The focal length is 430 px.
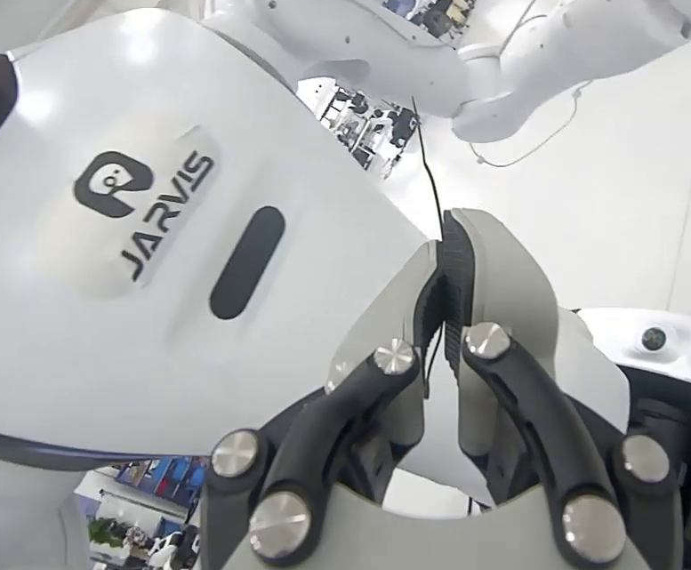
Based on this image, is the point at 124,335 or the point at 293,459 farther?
the point at 124,335

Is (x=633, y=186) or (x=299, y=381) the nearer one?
(x=299, y=381)

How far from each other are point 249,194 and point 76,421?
147mm

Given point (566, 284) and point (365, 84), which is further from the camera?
point (566, 284)

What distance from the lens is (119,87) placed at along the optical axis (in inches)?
9.42

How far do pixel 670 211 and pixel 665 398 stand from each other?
78.0cm

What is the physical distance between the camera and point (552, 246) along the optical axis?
1680 millimetres

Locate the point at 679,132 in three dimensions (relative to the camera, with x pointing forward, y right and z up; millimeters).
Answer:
(1277, 1215, 551)

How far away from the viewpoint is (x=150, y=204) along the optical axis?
0.223 m

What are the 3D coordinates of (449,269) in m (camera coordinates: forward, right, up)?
(0.113, 0.029, 0.005)

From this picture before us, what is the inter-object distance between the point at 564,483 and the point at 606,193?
1815 millimetres

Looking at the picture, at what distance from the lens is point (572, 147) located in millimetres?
1857

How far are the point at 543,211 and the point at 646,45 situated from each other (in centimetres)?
167.2

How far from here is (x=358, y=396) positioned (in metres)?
0.082

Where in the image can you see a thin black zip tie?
[433,184]

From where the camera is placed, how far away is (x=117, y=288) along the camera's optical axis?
0.223 m

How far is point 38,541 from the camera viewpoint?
29.4cm

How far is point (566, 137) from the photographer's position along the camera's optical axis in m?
1.930
